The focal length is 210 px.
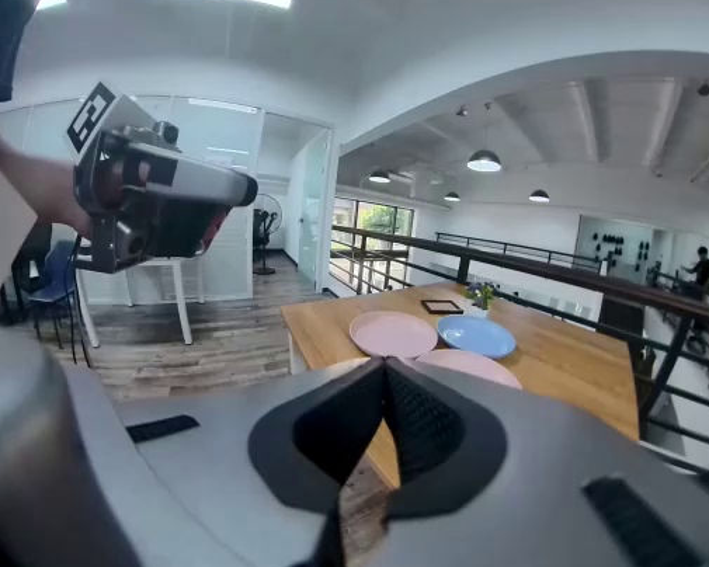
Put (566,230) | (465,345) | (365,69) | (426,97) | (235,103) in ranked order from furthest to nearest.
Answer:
1. (566,230)
2. (365,69)
3. (235,103)
4. (426,97)
5. (465,345)

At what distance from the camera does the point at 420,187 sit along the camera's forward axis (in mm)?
5393

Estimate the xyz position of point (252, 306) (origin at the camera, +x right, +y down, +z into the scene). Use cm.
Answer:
(-124.1, 29.4, 251.0)

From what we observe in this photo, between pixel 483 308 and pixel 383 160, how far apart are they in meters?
5.575

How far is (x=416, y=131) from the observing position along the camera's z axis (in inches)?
148.03

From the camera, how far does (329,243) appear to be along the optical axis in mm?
3051

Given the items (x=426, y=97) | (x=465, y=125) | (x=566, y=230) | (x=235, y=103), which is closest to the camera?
(x=426, y=97)

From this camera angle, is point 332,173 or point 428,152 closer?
point 332,173

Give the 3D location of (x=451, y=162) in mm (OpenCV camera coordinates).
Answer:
(2543, -3235, 4720)

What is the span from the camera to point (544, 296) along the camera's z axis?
3836mm

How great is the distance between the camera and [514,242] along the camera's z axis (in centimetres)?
478.9

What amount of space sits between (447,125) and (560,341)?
4503 mm

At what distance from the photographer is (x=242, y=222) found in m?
2.406

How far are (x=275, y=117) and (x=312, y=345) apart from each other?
9.730 ft

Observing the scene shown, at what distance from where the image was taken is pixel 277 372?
1508 millimetres

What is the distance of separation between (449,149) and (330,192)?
3619mm

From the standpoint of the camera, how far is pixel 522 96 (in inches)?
74.58

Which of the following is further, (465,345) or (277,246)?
(277,246)

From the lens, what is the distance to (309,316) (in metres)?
0.722

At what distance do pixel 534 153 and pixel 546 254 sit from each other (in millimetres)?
2577

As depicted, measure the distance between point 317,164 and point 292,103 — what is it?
96.6 cm

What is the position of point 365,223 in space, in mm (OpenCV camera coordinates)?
(305, -1715, 5940)
